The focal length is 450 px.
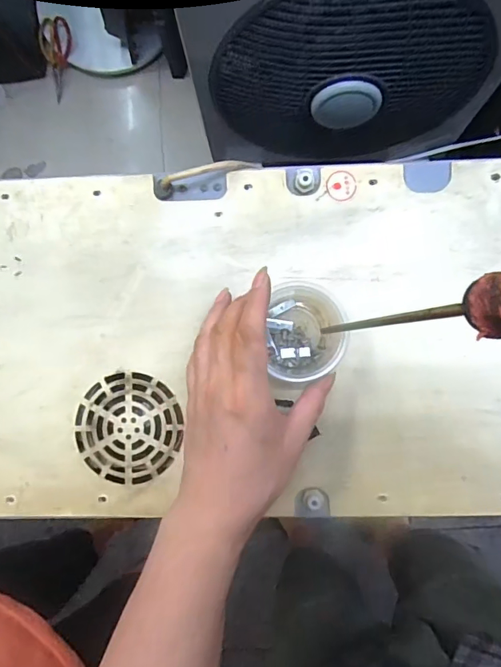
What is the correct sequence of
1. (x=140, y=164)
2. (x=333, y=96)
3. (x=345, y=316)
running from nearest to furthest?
1. (x=345, y=316)
2. (x=333, y=96)
3. (x=140, y=164)

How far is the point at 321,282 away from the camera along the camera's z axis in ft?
1.295

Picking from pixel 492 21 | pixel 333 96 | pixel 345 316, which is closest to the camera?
pixel 345 316

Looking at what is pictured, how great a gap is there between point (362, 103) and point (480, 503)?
442mm

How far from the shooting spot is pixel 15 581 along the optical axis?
2.631 feet

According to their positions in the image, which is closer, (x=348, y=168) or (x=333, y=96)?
(x=348, y=168)

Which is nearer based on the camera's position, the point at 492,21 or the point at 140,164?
the point at 492,21

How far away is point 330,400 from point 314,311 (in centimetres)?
8.1

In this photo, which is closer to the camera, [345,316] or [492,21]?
[345,316]

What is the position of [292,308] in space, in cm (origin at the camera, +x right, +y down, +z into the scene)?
(3.6, -2.2, 39.0)

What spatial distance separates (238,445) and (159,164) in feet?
3.400

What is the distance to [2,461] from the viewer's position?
1.350 feet

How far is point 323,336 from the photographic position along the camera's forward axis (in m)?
0.386

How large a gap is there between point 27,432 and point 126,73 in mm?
1059

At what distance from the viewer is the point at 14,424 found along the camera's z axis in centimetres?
41.1

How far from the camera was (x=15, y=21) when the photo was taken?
1041 millimetres

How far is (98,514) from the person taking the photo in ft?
1.321

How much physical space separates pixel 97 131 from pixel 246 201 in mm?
972

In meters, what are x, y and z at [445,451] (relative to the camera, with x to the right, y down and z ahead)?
(0.167, 0.102, 0.389)

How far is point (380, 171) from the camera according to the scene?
1.297 ft

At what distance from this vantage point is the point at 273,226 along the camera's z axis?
0.398m

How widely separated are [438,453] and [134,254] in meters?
0.318

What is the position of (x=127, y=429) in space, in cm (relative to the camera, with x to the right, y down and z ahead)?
(-11.0, 8.6, 40.5)
